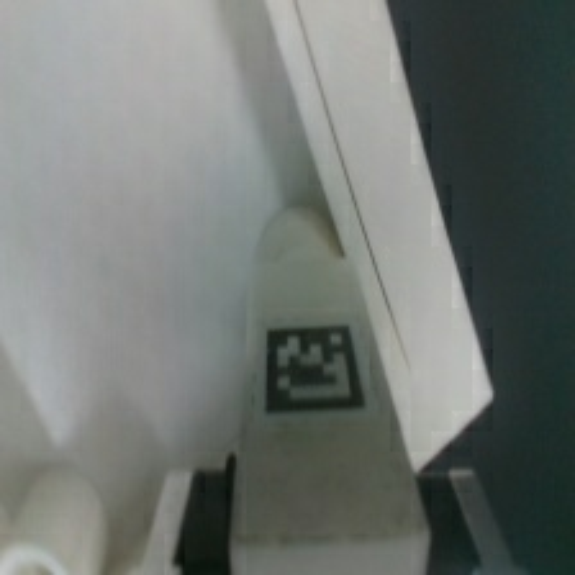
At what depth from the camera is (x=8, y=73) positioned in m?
0.14

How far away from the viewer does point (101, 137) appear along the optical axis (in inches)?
5.57

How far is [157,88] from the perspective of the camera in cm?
13.8

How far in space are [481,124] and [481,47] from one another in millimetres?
15

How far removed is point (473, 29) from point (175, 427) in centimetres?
13.7

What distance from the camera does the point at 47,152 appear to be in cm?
14.2

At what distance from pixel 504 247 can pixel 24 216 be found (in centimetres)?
17.6

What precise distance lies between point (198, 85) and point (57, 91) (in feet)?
0.16

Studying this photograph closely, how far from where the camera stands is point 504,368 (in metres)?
0.16

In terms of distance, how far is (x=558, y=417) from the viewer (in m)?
0.17

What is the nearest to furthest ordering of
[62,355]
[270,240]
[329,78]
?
[329,78], [270,240], [62,355]

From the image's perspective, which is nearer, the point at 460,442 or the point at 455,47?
the point at 455,47

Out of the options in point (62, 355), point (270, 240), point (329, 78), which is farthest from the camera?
point (62, 355)

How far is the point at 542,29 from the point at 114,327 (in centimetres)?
16.4

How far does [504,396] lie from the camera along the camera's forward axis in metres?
0.17

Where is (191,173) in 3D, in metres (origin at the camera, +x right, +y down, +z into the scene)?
(-0.036, -0.022, 0.144)

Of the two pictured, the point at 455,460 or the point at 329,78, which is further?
the point at 455,460

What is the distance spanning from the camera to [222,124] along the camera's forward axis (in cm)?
14.1

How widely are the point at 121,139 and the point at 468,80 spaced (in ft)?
0.40

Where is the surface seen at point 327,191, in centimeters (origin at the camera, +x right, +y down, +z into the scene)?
(1.1, -1.5, 12.0)

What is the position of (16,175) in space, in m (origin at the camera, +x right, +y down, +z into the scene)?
(-0.097, -0.021, 0.144)

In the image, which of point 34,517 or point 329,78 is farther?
point 34,517

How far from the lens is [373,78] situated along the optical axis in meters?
0.11
